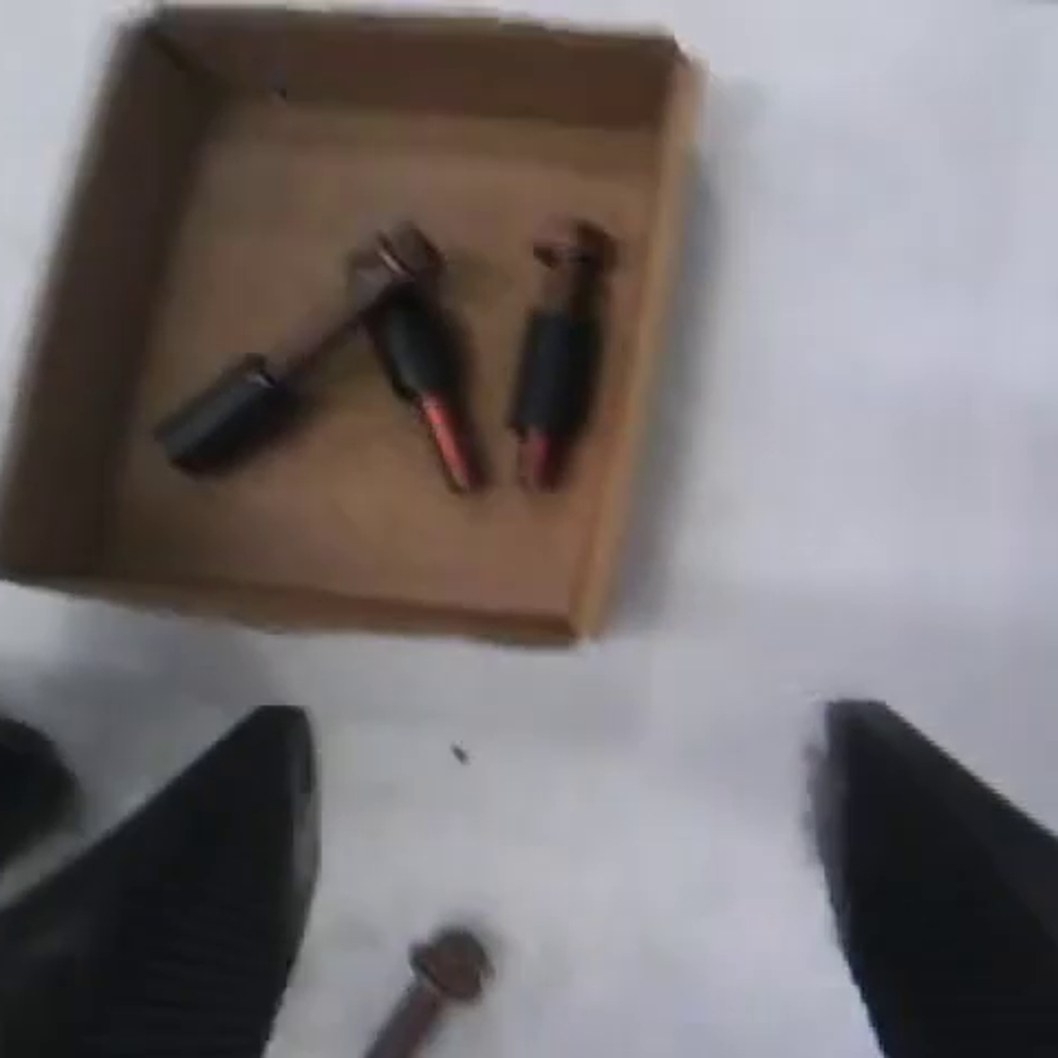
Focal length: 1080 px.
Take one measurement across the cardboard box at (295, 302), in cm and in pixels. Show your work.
True span ≈ 15.6 cm
Edge pixels: (53, 261), (653, 363)
Span in the image = √((653 − 53)² + (363 − 261)²) = 609 px
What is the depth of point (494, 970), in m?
0.275
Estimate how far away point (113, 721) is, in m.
0.296
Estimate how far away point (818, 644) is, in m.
0.278
